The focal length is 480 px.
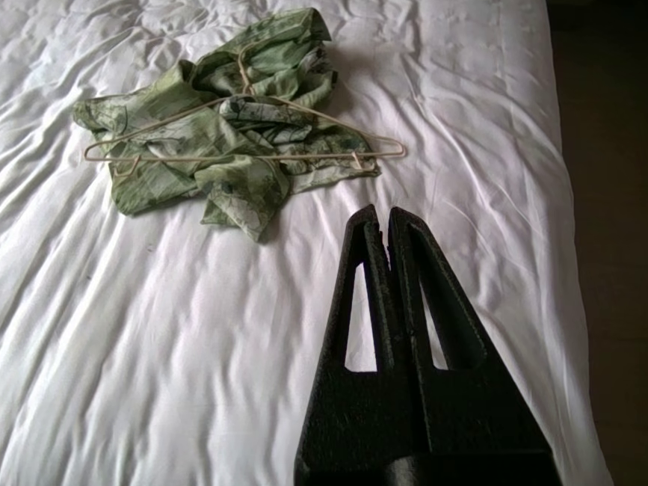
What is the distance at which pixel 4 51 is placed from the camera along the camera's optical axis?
0.80 m

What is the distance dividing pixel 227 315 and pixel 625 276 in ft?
3.71

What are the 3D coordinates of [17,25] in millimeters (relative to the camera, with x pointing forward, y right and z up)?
(839, -521, 370)

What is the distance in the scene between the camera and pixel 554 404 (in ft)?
1.51

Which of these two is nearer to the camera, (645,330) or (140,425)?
(140,425)

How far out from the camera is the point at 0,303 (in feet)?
1.82

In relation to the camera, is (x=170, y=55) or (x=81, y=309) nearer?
(x=81, y=309)

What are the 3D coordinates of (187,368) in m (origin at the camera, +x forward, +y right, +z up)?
(0.504, -0.140, -0.129)

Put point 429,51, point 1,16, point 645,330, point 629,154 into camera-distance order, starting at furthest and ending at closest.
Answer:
point 629,154 > point 645,330 > point 1,16 > point 429,51

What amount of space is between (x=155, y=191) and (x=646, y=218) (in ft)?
4.37

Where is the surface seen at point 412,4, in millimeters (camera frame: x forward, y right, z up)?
(823, 153, 414)

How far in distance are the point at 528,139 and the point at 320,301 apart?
1.208 feet

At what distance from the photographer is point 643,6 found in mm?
1715

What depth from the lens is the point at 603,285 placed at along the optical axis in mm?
1207

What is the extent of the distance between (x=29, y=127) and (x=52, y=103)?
2.06 inches

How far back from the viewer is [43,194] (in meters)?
0.64

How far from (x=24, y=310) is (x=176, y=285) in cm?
16.7

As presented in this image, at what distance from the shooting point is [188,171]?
2.018ft

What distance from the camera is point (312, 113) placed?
0.66 metres

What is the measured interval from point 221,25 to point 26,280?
1.682ft

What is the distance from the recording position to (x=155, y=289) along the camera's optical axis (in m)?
0.55

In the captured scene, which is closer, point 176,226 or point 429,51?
point 176,226

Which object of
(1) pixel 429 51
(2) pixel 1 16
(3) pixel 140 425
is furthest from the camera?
(2) pixel 1 16
